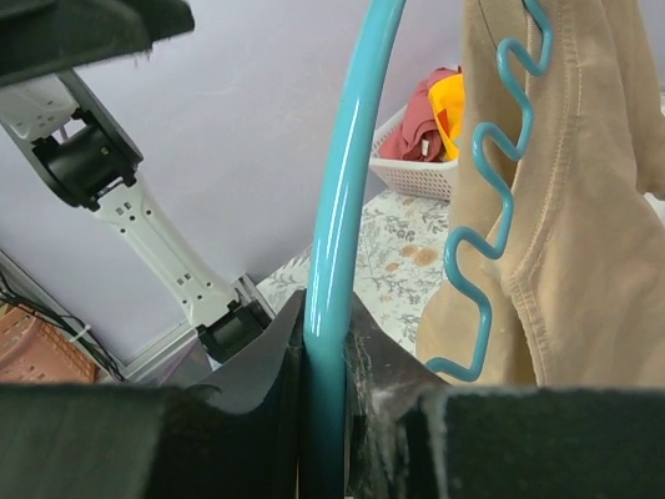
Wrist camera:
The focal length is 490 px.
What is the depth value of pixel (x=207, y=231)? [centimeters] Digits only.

90.5

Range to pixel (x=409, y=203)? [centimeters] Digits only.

88.3

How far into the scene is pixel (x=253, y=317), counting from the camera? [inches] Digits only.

24.0

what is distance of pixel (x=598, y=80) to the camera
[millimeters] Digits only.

241

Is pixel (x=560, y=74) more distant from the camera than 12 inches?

no

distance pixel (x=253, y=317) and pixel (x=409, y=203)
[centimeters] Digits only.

39.8

